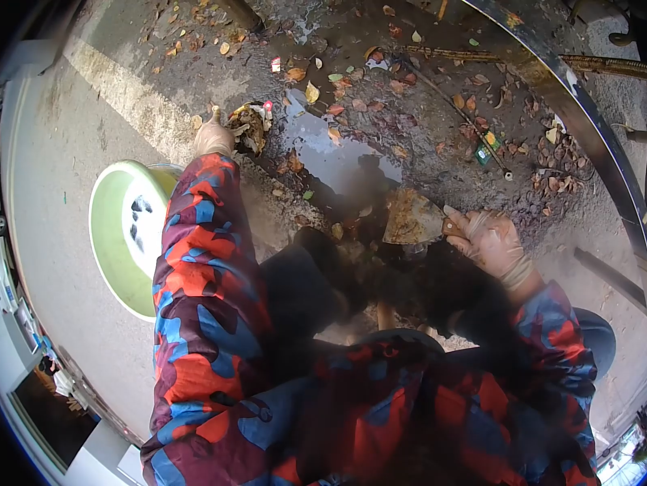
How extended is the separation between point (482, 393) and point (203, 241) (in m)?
0.320

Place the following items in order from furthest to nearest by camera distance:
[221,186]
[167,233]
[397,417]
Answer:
[221,186], [167,233], [397,417]

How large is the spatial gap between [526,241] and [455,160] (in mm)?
333

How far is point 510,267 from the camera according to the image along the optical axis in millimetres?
273

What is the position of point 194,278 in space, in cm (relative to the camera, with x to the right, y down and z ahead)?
(-11.7, 3.2, 20.2)

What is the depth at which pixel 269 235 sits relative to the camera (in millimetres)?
644

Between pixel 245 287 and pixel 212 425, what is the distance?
0.494ft

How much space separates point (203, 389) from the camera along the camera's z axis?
14.6 centimetres

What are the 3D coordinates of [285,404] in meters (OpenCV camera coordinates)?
(-0.031, 0.122, 0.158)

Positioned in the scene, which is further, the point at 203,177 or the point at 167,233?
the point at 203,177

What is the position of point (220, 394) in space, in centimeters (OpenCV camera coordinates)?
(-8.3, 11.8, 15.5)

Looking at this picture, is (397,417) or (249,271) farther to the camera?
(249,271)

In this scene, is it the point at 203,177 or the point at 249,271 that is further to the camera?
the point at 203,177

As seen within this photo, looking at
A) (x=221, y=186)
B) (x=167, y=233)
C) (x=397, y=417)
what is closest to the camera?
(x=397, y=417)

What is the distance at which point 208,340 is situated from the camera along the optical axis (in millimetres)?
175

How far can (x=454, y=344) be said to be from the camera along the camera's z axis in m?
0.663

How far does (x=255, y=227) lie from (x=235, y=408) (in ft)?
1.798

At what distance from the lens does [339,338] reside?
28.17 inches

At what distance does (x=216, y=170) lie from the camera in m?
0.337

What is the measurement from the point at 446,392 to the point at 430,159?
1.663ft

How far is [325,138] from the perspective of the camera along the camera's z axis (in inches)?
21.75

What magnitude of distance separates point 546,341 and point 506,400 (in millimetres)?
143

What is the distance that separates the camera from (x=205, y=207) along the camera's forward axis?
28.1 centimetres
